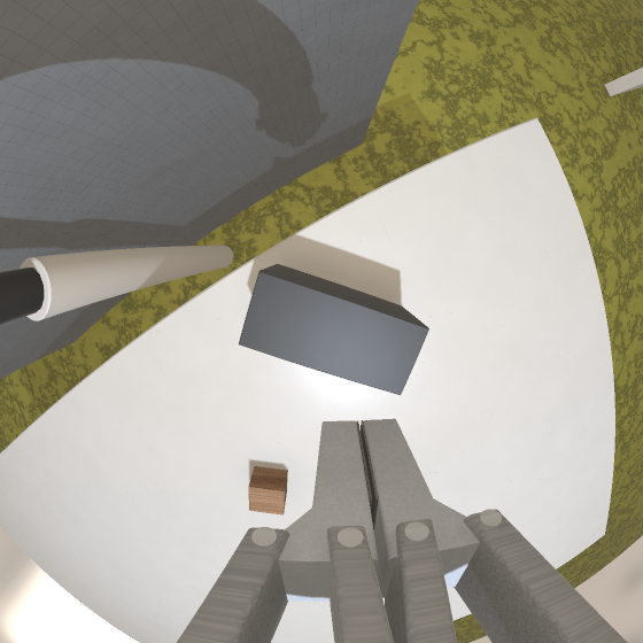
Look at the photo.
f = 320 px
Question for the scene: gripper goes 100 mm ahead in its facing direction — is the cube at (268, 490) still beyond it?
yes
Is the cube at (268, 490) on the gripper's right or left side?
left
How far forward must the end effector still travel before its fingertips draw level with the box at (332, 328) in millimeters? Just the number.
154
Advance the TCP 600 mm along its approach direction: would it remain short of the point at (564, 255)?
no
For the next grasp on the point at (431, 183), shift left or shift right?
right
